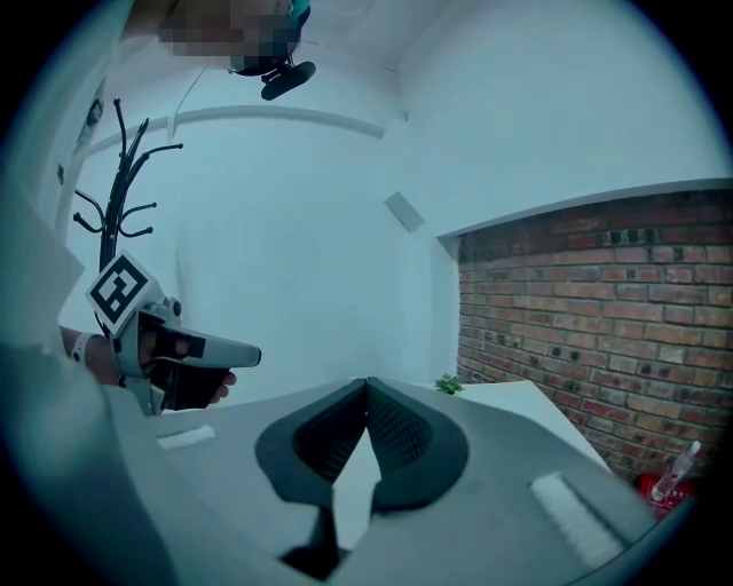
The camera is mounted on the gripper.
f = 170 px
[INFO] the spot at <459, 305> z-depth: 902 mm
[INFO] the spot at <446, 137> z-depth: 676 mm
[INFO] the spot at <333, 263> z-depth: 805 mm
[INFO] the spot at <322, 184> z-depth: 778 mm
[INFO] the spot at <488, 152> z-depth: 509 mm
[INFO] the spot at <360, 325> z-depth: 847 mm
